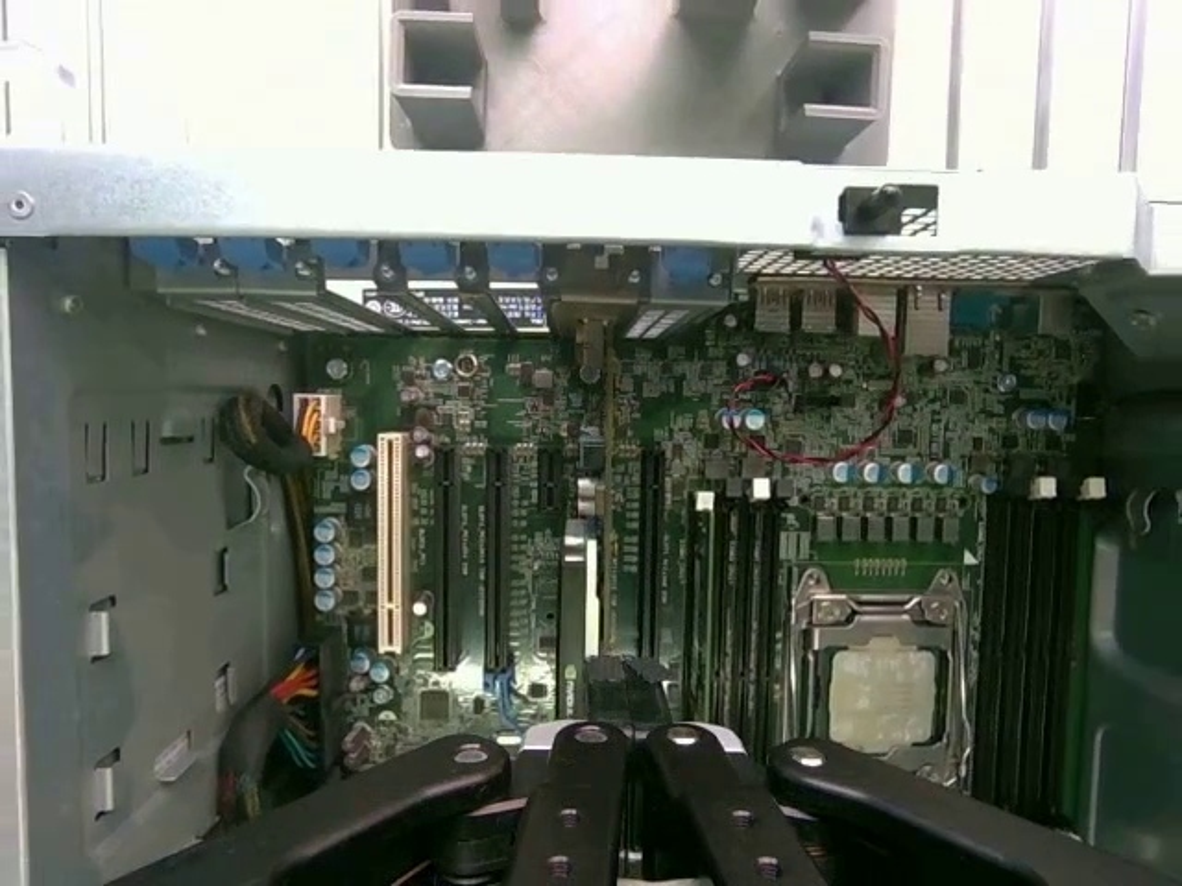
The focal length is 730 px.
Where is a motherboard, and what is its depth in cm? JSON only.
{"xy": [536, 508], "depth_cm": 29.3}
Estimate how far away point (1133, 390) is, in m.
0.279
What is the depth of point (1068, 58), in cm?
31.0
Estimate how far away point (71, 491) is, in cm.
16.1
